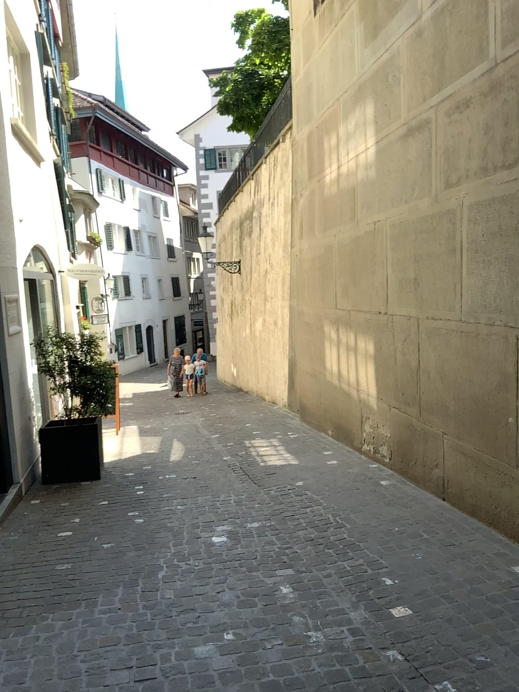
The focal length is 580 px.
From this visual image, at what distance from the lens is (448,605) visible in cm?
301

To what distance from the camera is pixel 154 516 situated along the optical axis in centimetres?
476

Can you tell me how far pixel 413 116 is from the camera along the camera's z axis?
189 inches

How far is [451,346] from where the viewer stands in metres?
4.35

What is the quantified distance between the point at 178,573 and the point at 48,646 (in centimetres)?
94

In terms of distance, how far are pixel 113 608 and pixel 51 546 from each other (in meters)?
1.26

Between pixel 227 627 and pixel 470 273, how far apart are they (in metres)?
2.76

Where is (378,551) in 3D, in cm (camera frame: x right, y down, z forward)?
(77, 136, 378)

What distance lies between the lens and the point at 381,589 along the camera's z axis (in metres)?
3.26

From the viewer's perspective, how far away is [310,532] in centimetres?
421

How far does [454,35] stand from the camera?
4121 mm

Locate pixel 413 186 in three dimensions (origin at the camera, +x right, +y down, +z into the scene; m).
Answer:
(1.28, -1.32, 4.84)

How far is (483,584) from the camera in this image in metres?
3.19

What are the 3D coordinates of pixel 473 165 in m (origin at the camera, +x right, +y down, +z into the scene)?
(1.44, -1.22, 3.92)

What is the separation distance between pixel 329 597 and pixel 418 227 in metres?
2.98

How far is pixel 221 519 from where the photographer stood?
4.59m

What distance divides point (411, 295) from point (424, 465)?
1.46 metres
